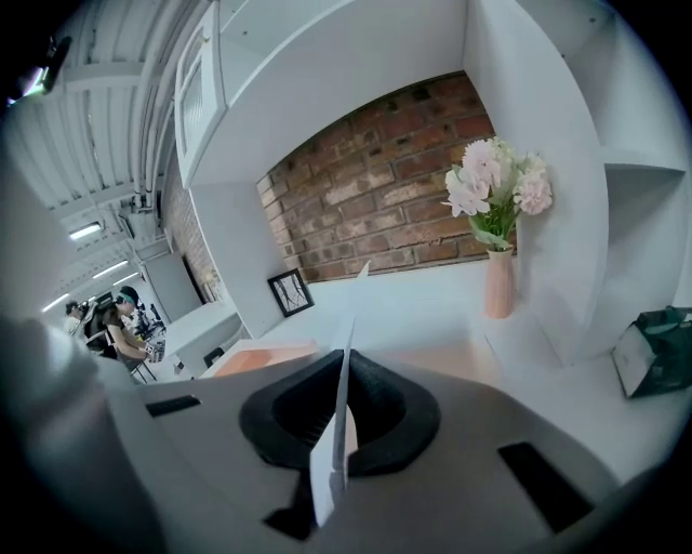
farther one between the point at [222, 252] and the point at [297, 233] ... the point at [297, 233]
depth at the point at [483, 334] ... 22.3 cm
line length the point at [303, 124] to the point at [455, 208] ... 38.6 cm
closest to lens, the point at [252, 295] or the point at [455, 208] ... the point at [455, 208]
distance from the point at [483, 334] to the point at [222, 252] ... 65.0 cm
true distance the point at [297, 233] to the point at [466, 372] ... 63.4 cm
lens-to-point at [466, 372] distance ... 17.8 cm
